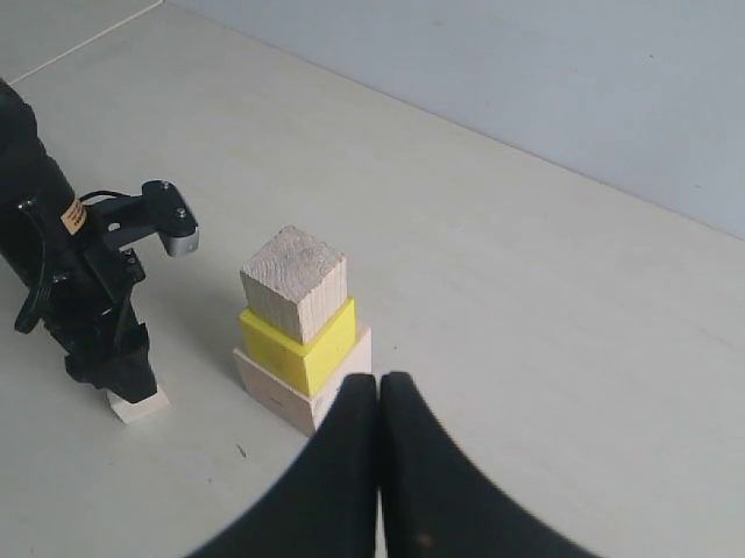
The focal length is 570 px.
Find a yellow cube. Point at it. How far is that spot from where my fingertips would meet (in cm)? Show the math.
Where the fingertips would meet: at (378, 417), depth ≈ 12.0 cm
Yellow cube: at (304, 366), depth ≈ 39.4 cm
Forward = object depth - fingertip depth = 39.4 - 12.0 = 27.4 cm
Right of the fingertips ≈ -4.7 cm
Down from the fingertips ≈ 4.2 cm
Distance = √(forward² + right² + down²) = √(27.4² + (-4.7)² + 4.2²) = 28.1 cm
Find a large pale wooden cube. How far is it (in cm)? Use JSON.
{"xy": [293, 279], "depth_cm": 36.1}
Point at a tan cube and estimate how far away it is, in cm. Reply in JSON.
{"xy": [304, 412], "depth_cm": 45.7}
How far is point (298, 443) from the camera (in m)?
0.492
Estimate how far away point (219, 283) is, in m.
0.599
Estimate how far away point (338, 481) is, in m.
0.076
